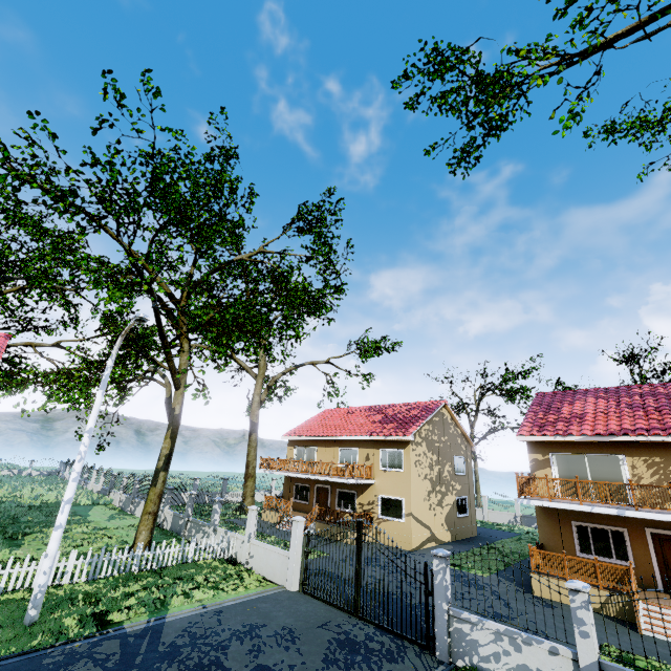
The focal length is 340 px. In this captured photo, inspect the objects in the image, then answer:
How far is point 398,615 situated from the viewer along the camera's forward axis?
11.5 m

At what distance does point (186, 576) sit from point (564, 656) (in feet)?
41.8

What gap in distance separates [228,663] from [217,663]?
25 centimetres

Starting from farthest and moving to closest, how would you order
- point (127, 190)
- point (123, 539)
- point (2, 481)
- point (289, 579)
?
point (2, 481)
point (123, 539)
point (289, 579)
point (127, 190)

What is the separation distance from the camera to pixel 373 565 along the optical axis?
17109 millimetres

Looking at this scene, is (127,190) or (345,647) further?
(127,190)

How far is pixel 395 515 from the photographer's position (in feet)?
71.9

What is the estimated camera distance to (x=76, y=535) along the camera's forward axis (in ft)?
59.2

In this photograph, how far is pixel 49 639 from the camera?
8.49 m

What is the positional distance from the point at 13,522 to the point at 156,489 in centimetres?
1151

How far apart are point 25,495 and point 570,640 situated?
1468 inches

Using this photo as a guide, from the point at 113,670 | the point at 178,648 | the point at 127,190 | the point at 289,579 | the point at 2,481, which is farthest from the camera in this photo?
the point at 2,481

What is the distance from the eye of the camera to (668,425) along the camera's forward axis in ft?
47.8

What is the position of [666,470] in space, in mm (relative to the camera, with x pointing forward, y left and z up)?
(14242, -14042, -5719)

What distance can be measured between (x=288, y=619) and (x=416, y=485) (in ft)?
44.3

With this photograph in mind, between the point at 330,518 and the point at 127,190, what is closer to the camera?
the point at 127,190

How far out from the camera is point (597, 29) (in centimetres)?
1148

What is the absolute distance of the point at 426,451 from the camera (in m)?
24.0

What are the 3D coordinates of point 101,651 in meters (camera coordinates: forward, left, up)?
(8.34, 5.83, -7.86)

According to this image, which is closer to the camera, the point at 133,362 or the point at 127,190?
the point at 127,190

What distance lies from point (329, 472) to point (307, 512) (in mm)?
6605

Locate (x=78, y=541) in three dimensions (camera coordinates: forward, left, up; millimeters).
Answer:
(16875, 12946, -10362)

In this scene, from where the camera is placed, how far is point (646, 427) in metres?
15.1
